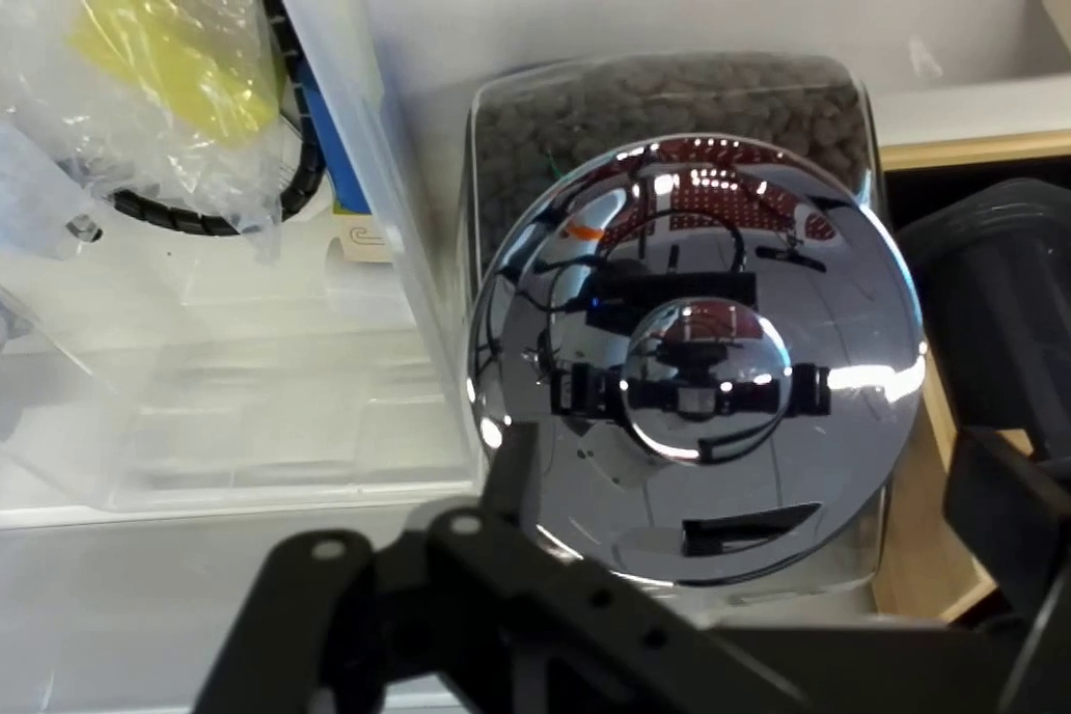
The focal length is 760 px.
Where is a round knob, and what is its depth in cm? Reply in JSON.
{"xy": [706, 372], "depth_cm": 20.4}
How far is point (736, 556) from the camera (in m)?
0.22
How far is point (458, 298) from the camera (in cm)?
26.4
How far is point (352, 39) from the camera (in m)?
0.24
